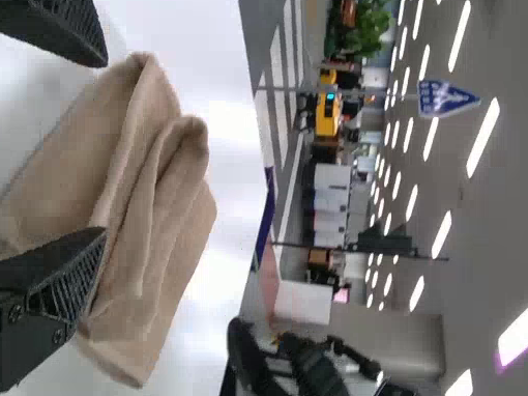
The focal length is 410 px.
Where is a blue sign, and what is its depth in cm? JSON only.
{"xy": [441, 99], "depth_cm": 334.2}
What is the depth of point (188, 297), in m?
0.531
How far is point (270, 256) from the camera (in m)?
5.959
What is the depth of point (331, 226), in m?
9.319
